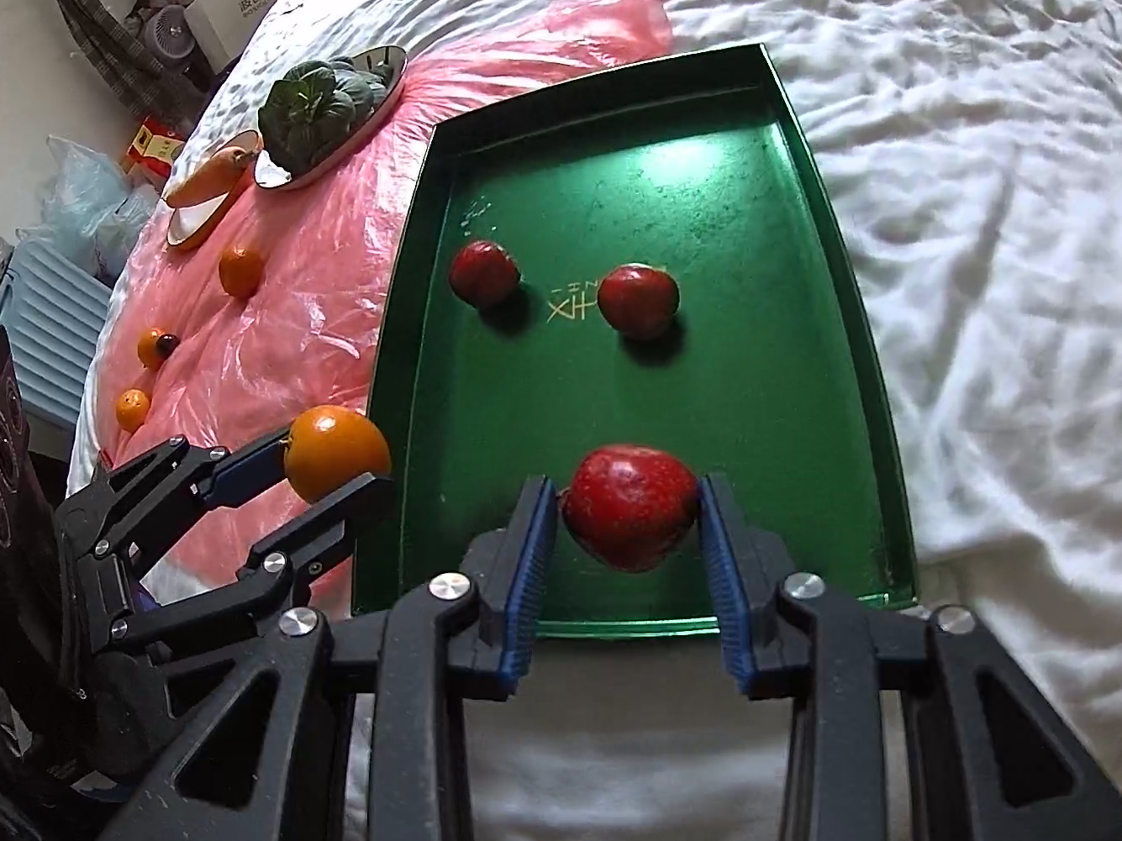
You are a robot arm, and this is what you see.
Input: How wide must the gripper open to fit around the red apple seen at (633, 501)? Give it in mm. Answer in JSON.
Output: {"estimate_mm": 27}
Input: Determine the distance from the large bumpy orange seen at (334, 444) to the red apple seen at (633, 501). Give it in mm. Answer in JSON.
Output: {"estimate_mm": 107}
